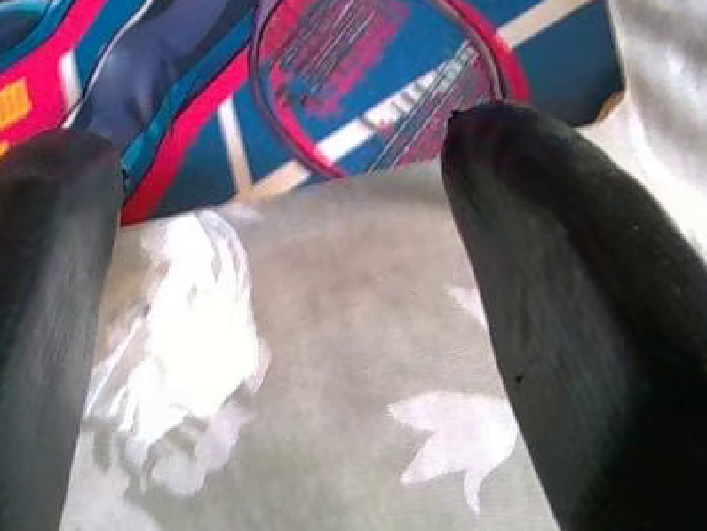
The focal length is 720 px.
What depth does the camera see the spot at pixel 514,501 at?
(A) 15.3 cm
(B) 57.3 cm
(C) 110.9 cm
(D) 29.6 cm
(A) 15.3 cm
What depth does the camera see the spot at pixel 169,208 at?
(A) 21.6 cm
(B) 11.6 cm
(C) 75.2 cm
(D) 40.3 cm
(B) 11.6 cm
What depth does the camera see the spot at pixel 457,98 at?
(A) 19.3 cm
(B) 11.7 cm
(B) 11.7 cm
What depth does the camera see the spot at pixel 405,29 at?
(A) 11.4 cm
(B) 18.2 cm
(A) 11.4 cm
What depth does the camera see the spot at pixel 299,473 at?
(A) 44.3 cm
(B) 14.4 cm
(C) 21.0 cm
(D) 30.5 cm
(B) 14.4 cm
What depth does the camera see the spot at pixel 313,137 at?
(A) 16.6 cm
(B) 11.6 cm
(B) 11.6 cm
